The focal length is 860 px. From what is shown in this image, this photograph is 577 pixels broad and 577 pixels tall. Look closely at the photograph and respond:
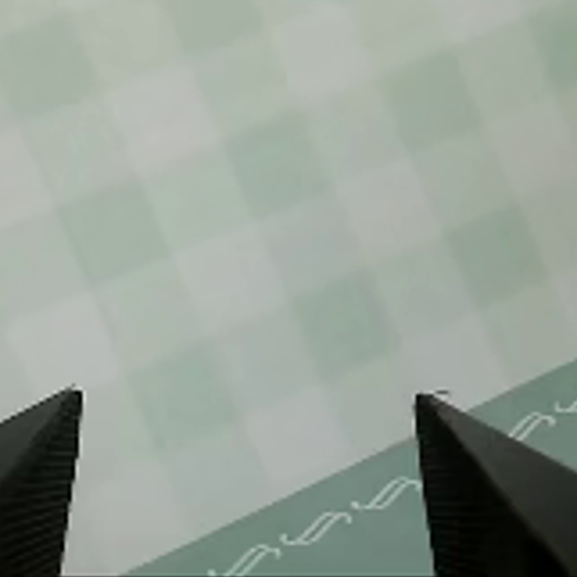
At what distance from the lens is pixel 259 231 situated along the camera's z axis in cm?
38.1

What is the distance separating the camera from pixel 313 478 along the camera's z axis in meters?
0.38

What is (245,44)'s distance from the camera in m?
0.38

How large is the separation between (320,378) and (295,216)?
7.3cm

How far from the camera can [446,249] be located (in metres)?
0.40

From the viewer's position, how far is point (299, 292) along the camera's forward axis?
383mm

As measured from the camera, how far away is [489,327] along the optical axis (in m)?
0.40

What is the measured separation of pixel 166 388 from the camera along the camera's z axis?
0.37m

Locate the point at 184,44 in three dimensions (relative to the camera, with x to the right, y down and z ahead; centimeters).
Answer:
(-4.6, -10.8, 37.9)

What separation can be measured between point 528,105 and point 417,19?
0.07 metres

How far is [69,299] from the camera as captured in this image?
1.198 ft

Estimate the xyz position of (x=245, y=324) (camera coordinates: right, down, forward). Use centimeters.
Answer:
(-1.9, 1.6, 37.8)

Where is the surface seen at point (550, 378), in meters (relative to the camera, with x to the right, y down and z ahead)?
(0.121, 0.041, 0.402)

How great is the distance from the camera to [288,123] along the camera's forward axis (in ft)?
1.27

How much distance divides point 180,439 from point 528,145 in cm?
20.9

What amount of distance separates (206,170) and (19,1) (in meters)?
0.11

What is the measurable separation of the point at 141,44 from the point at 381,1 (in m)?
0.11

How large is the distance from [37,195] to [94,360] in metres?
0.07
